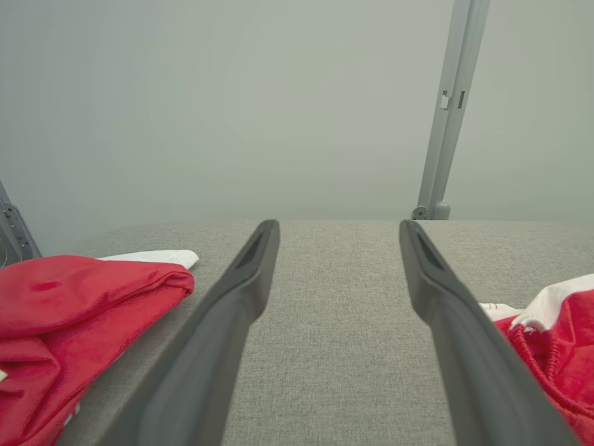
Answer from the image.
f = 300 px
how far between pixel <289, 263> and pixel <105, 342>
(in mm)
They're about 166 mm apart.
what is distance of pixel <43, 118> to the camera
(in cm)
About 64.0 cm.
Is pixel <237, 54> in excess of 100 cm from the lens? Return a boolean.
false
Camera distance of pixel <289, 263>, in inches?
Pixel <289, 263> sits about 12.6 in away.
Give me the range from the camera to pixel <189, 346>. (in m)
About 0.065 m.
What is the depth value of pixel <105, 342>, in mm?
Somewhere near 209 mm.
